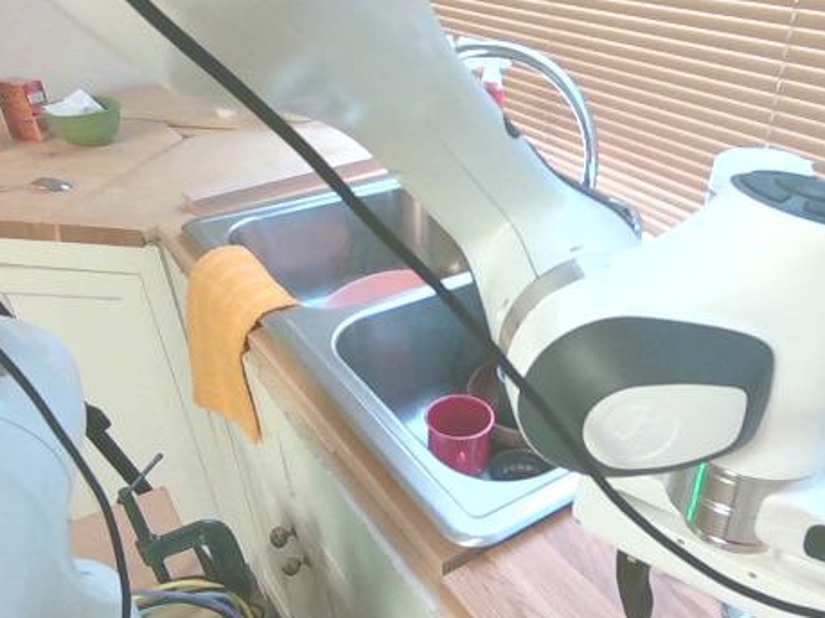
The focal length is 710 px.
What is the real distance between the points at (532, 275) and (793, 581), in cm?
22.6
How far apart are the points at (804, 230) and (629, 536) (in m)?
0.24
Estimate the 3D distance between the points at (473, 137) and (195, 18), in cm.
16.4
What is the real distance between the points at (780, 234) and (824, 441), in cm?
11.2
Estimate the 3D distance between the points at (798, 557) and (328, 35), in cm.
32.5
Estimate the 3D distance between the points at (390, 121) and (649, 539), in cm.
28.9
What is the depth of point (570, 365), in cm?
28.8
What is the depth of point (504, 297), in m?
0.35
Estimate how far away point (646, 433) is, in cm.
30.0
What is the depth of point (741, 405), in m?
0.30
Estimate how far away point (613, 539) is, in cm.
46.7
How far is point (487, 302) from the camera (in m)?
0.38
